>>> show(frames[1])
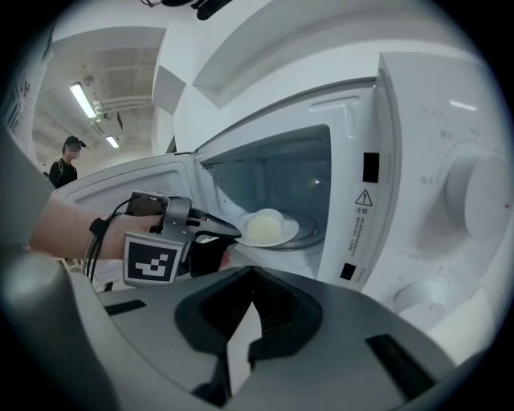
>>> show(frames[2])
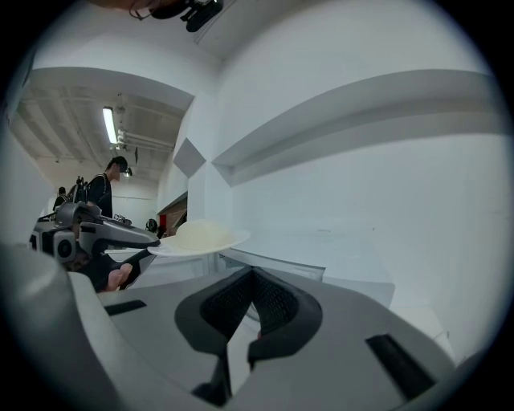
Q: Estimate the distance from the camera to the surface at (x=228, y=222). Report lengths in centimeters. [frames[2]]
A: Estimated at 77.7 cm.
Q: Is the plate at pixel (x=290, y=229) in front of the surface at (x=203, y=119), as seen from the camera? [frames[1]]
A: Yes
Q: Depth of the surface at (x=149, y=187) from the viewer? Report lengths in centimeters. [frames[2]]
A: 401.5 cm from the camera.
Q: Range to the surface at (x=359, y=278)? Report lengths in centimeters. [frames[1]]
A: Around 8.9 cm.
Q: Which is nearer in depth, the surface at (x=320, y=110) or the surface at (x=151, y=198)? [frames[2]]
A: Should be the surface at (x=320, y=110).
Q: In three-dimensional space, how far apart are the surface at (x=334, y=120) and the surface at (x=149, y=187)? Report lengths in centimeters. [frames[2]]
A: I'd say 593.3 cm.
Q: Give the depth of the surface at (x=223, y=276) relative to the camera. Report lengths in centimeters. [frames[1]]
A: 8.6 cm from the camera.
